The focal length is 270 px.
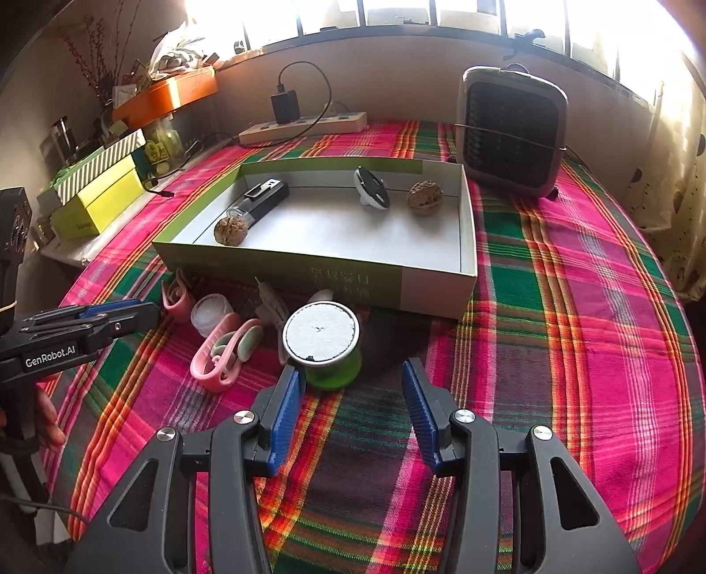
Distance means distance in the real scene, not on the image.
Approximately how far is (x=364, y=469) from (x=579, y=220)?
30.8 centimetres

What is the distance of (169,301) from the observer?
0.538ft

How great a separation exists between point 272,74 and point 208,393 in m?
0.64

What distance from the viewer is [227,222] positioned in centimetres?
20.1

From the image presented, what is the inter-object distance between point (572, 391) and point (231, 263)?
225 millimetres

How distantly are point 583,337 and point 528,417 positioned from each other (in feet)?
0.24

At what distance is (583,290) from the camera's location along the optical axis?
150 mm

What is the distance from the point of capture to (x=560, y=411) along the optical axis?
4.04 inches

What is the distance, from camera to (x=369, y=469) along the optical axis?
0.10 meters

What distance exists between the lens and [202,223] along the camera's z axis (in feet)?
0.78

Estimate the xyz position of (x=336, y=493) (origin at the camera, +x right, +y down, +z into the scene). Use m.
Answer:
(-0.007, 0.086, 0.096)

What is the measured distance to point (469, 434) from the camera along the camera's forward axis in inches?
2.65

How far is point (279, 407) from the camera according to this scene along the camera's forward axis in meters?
0.08

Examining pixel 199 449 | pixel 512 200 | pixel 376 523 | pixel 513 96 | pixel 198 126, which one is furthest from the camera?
pixel 198 126

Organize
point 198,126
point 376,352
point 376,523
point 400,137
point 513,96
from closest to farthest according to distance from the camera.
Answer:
1. point 376,523
2. point 376,352
3. point 513,96
4. point 400,137
5. point 198,126

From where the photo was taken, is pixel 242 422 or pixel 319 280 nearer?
pixel 242 422

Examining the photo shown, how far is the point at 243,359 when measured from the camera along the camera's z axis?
0.456 ft

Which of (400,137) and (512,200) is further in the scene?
(400,137)

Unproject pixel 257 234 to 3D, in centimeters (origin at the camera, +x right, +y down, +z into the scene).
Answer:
(-8.1, -5.4, 22.5)

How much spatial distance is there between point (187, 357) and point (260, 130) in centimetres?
47.7

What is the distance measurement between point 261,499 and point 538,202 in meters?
0.34

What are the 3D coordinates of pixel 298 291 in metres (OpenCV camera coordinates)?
(-0.033, -0.003, 0.169)

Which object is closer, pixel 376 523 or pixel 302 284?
pixel 376 523
